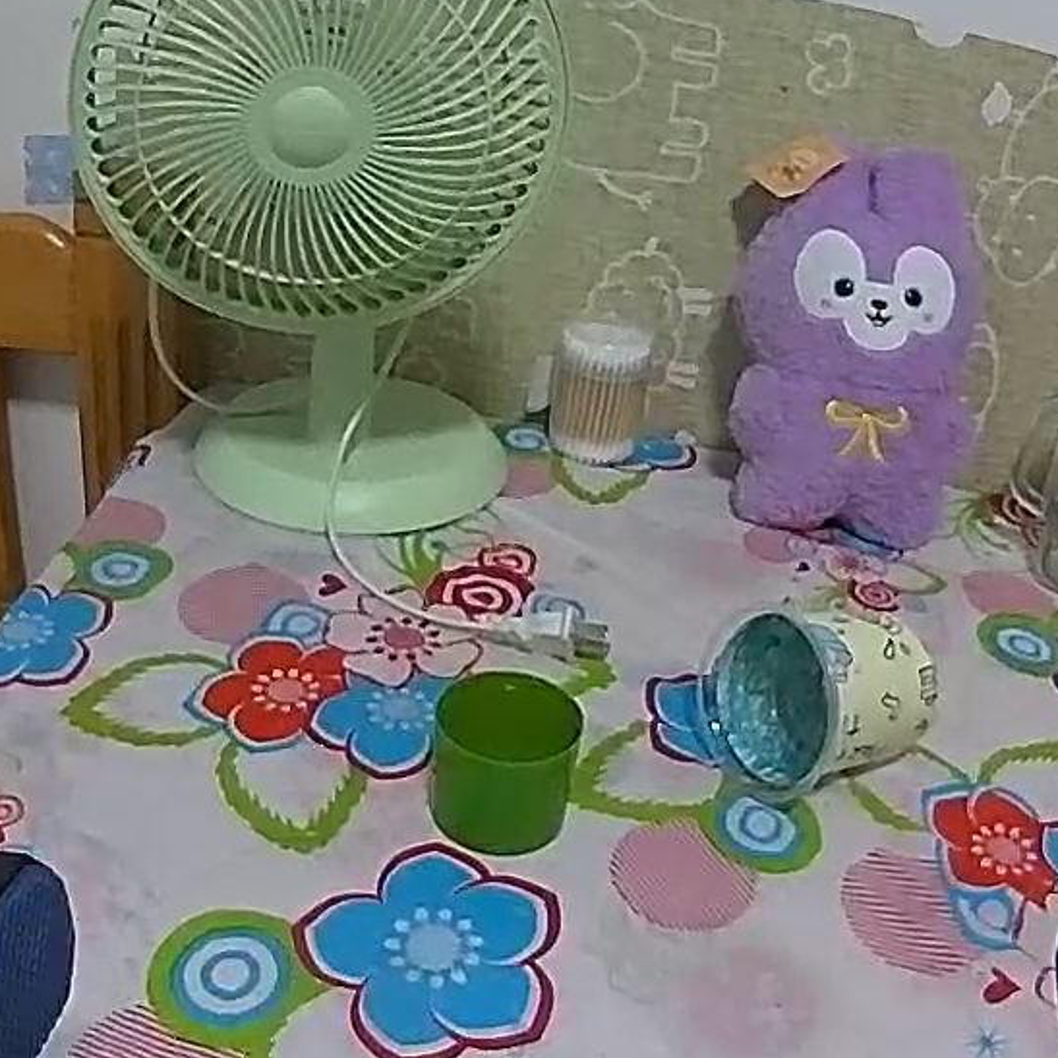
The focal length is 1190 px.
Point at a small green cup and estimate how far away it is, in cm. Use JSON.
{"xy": [503, 763], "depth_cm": 39.4}
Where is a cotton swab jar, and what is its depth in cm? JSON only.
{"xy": [606, 389], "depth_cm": 69.8}
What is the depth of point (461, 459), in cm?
65.3
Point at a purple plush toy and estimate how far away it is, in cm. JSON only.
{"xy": [857, 345], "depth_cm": 62.6}
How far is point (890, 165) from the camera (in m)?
0.651
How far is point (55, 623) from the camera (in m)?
0.500
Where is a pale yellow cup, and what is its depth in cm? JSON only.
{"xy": [817, 697], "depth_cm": 45.0}
